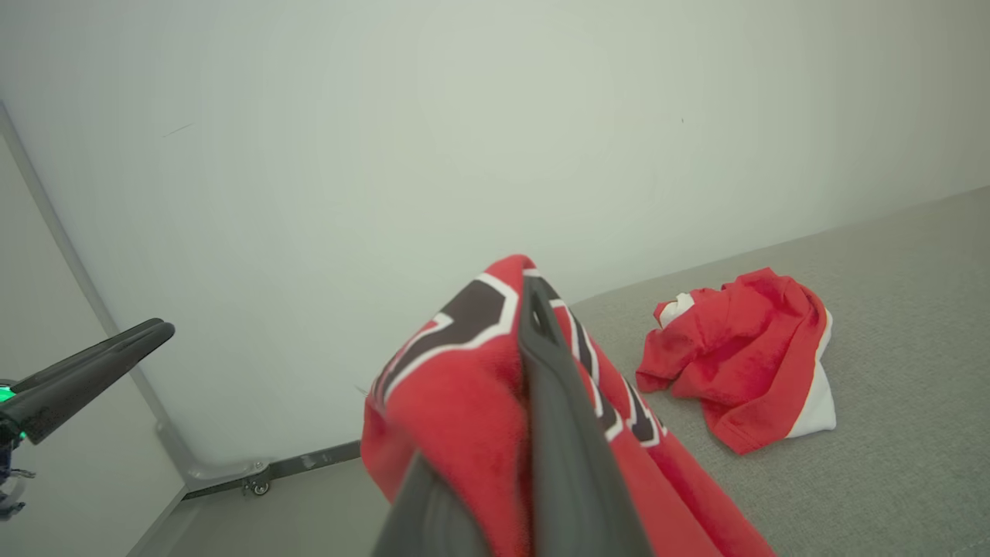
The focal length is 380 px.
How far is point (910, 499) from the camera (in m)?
0.247
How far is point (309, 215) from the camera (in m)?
0.839
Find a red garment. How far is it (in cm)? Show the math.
Location: (737, 343)
Edges: (717, 291), (760, 447)
Apparent size = sqrt((760 - 717)^2 + (447 - 291)^2) = 162 px
Real size ≈ 14.3 cm
Depth = focal length * real size / apparent size = 380 * 14.3 / 162 = 33.5 cm
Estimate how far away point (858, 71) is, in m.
0.760
